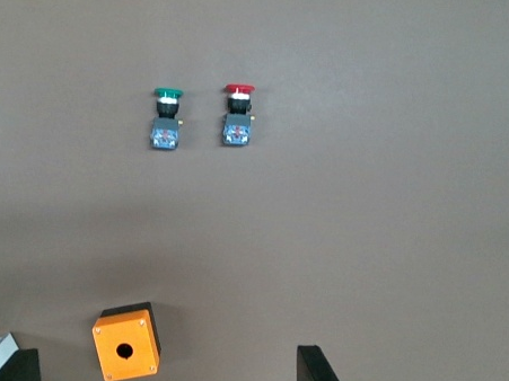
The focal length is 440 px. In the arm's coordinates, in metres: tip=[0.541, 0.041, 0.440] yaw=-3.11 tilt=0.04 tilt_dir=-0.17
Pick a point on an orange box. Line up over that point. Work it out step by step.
Orange box: pixel (123, 331)
Going straight down, the gripper lands at: (200, 203)
Offset right in the image ≈ -0.101 m
Offset up in the image ≈ -0.161 m
Image right, in the arm's axes = (cos(yaw), sin(yaw)) = (cos(-3.11), sin(-3.11)) = (-1.000, -0.032)
Image up, in the arm's axes = (-sin(yaw), cos(yaw)) = (0.032, -1.000)
Move = offset right * image right + offset up * image up = -0.101 * (-1.000, -0.032) + (-0.161) * (0.032, -1.000) = (0.096, 0.164) m
New position = tip + move = (0.541, 0.041) + (0.096, 0.164) = (0.637, 0.205) m
Length of the move = sqrt(0.096^2 + 0.164^2) = 0.190 m
Lined up to begin with (within 0.02 m)? 0.190 >= 0.02, so no
